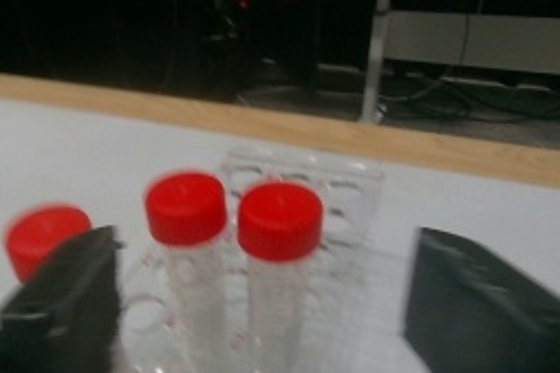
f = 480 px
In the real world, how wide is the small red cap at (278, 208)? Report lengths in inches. 0.7
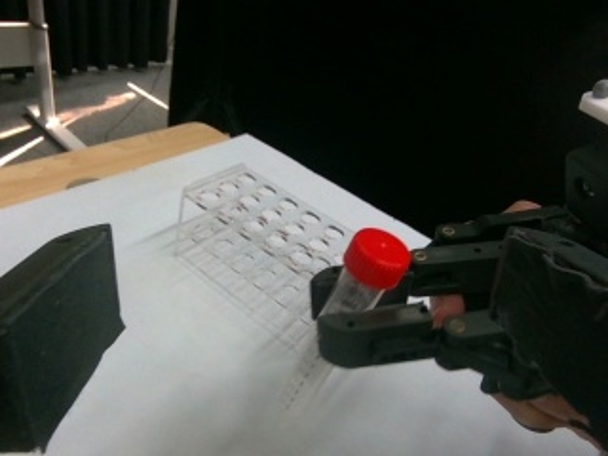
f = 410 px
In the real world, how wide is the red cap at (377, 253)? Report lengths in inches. 0.8
